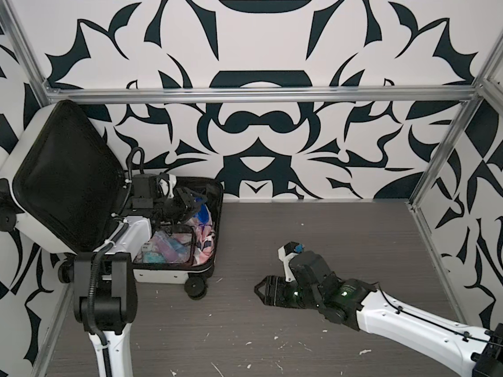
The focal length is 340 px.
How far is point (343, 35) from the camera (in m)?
0.859
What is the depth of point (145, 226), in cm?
75.1
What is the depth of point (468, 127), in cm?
101.8
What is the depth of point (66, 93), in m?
0.955
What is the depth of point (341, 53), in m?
0.892
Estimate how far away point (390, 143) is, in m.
1.112
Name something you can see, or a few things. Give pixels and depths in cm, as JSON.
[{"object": "aluminium frame rail", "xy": [451, 93], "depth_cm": 96.6}]
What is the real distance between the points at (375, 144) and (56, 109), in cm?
95.7
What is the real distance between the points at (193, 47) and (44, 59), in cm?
39.7
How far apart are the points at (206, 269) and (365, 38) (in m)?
0.736
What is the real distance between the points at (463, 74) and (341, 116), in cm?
33.5
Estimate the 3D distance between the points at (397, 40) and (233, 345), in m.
0.902
